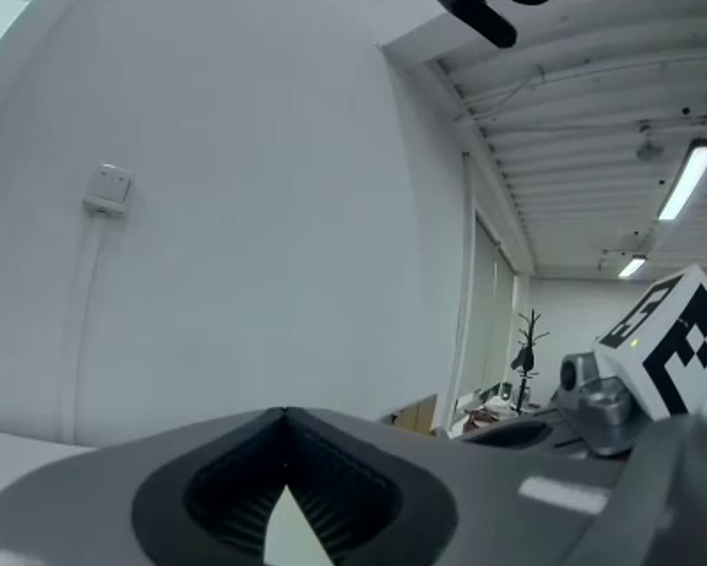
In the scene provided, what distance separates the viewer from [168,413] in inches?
17.70

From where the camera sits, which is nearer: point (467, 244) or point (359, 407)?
point (359, 407)

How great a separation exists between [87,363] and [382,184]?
43.58 inches

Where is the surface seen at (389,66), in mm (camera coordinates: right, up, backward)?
(246, 1123, -1198)

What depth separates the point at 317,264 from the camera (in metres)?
0.78

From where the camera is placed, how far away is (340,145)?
867 mm

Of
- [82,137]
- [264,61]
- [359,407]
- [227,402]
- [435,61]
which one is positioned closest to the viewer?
[82,137]

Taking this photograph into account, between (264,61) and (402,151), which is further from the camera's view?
(402,151)

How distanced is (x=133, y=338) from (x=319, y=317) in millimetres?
505

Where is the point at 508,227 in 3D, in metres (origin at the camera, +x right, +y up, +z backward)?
(2.013, 0.698, -3.336)

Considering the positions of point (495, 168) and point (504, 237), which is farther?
point (504, 237)

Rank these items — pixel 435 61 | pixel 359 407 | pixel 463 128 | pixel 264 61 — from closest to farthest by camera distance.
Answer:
pixel 264 61, pixel 359 407, pixel 435 61, pixel 463 128

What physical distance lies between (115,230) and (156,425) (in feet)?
1.40

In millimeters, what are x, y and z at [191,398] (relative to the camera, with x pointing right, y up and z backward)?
(-349, -267, -492)

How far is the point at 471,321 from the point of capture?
2.64m

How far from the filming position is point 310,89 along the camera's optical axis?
763 mm

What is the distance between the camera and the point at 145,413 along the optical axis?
1.353 feet

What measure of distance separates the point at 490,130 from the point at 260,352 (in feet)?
8.22

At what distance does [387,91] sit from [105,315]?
1.43 metres

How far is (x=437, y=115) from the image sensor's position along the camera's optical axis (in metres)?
1.66

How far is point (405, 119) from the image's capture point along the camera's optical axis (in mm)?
1266

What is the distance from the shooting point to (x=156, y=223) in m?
0.44

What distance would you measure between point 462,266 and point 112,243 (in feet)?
6.32
